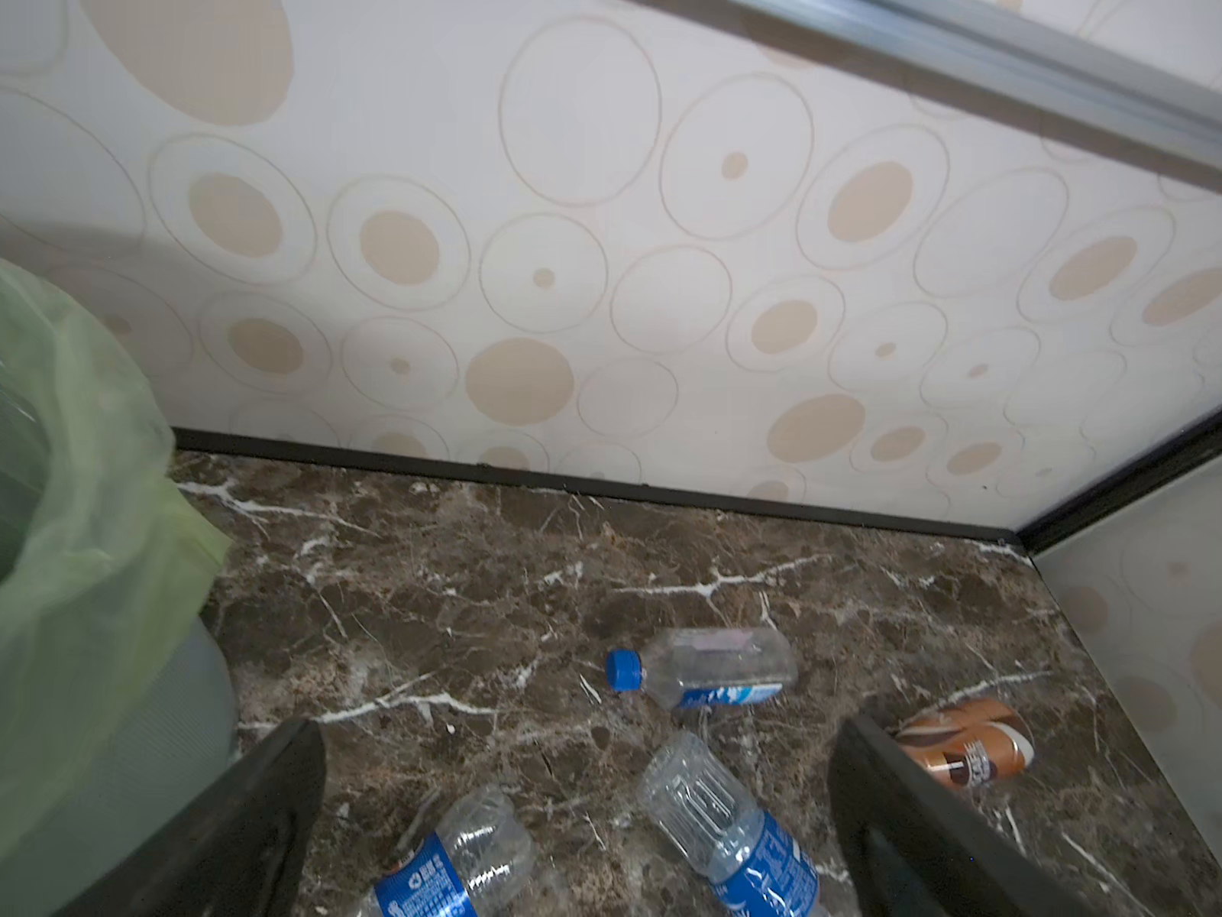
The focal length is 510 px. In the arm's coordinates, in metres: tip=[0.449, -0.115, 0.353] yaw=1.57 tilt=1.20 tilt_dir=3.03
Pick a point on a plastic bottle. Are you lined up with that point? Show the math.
Plastic bottle: pixel (730, 838)
Where the gripper would land if lowered vertically: (442, 882)
Gap right in the image ≈ 0.190 m
Gap up in the image ≈ 0.022 m
Image right, in the arm's axes = (cos(yaw), sin(yaw)) = (cos(1.57), sin(1.57)) = (0.001, 1.000)
Image up, in the arm's axes = (-sin(yaw), cos(yaw)) = (-1.000, 0.001)
Move = gap right · image right + gap up · image up = 0.190 · (0.001, 1.000) + 0.022 · (-1.000, 0.001) = (-0.022, 0.190) m
Target = tip + move = (0.449, -0.115) + (-0.022, 0.190) = (0.427, 0.075) m
Distance to move = √((-0.022)² + 0.190²) = 0.191 m
Lined up (within 0.02 m)? 0.191 ≥ 0.02, so no
